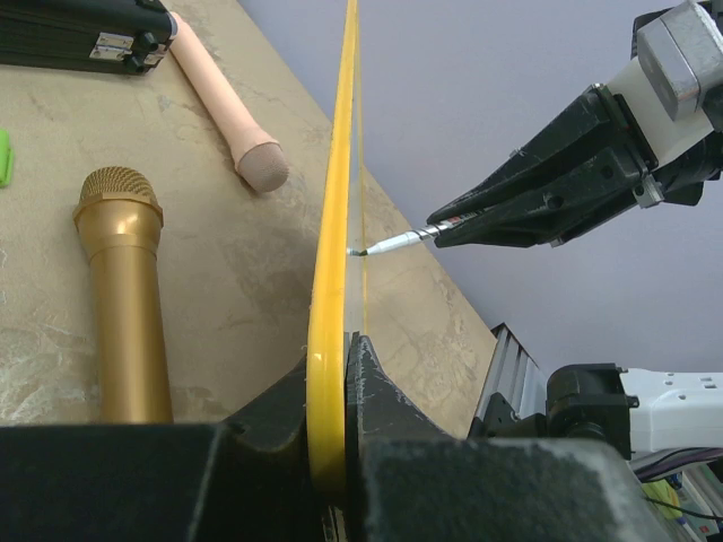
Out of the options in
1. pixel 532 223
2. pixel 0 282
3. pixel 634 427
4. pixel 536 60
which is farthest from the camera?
pixel 536 60

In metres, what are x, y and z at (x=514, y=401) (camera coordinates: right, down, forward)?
(0.200, 0.174, 0.602)

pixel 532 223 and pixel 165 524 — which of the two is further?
pixel 532 223

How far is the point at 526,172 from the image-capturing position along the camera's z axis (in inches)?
10.92

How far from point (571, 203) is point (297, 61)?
0.62m

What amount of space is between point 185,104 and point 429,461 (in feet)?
1.57

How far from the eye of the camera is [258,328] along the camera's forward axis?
1.116 feet

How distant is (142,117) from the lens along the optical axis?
1.248ft

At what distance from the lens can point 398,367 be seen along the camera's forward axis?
45.4 cm

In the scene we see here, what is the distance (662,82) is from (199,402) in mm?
307

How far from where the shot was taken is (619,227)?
2.070ft

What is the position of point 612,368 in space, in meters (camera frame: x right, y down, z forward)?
(0.234, 0.090, 0.418)

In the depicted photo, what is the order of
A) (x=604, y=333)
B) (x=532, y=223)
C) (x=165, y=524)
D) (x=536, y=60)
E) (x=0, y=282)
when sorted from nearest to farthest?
1. (x=165, y=524)
2. (x=0, y=282)
3. (x=532, y=223)
4. (x=536, y=60)
5. (x=604, y=333)

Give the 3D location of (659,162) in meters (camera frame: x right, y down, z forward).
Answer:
(0.161, -0.063, 0.242)

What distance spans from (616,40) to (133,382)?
0.67 m

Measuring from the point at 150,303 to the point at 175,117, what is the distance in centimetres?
23.9

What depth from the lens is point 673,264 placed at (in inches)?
24.35

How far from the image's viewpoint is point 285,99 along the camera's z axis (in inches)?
24.53

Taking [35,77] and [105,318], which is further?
[35,77]

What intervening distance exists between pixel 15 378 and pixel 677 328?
29.86 inches

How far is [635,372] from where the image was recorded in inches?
16.24

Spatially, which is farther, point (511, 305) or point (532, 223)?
point (511, 305)

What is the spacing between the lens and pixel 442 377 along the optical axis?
1.665 ft
